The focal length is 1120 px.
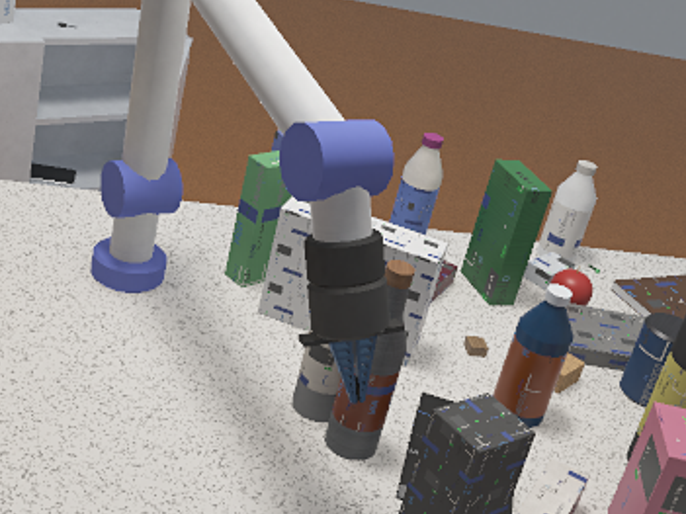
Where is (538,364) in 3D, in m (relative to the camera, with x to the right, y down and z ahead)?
(0.231, 0.127, 1.316)

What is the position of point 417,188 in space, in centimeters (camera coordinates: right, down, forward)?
(10.9, -10.1, 164.3)

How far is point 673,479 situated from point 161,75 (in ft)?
2.376

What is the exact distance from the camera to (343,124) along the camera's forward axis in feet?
3.268

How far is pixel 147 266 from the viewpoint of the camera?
1.425 meters

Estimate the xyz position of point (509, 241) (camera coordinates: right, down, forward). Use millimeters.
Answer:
(233, -22, 1560)

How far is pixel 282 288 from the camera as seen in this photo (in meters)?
1.426

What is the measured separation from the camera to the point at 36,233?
4.933ft

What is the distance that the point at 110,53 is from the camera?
8.642ft

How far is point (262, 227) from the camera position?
146.6 centimetres

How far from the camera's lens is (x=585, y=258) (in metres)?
1.820

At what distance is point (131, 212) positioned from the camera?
137.4cm

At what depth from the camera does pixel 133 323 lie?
4.499ft
